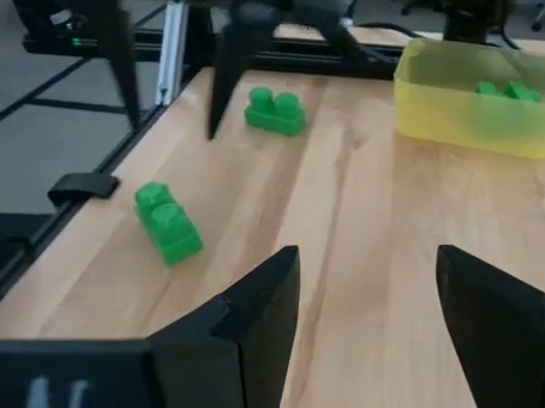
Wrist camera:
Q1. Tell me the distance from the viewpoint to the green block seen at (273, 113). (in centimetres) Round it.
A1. approximately 43 cm

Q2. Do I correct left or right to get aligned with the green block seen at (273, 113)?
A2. left

